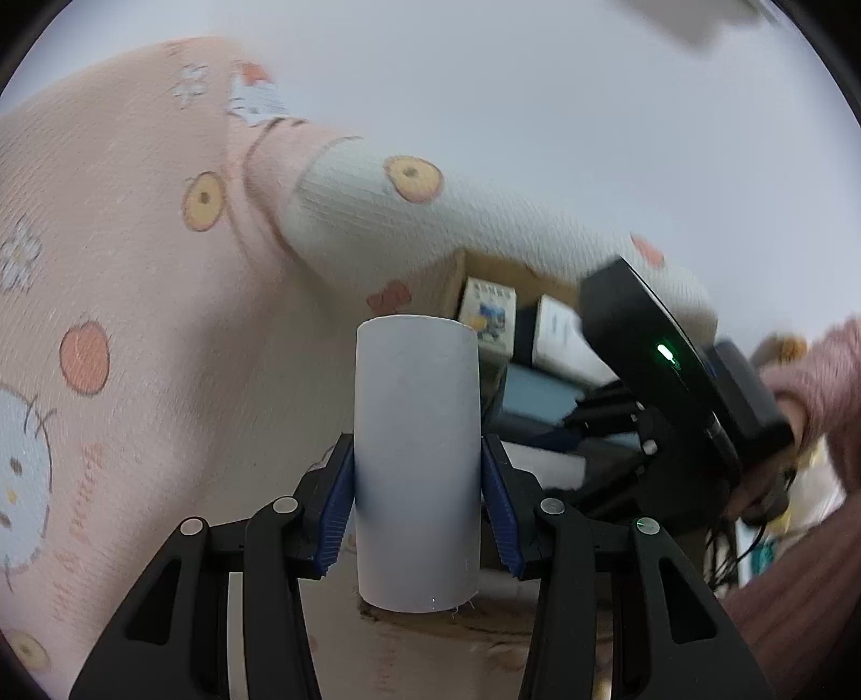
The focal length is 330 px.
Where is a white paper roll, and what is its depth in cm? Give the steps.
Position in the image: (417, 443)
Endpoints: (355, 464), (479, 464)
Apparent size = 479 - 355 = 124 px
True size ≈ 4.3 cm
Depth = focal length · true size / apparent size = 330 · 4.3 / 124 = 11.4 cm
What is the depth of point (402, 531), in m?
0.100
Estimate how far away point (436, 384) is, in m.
0.112
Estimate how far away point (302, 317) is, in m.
0.362
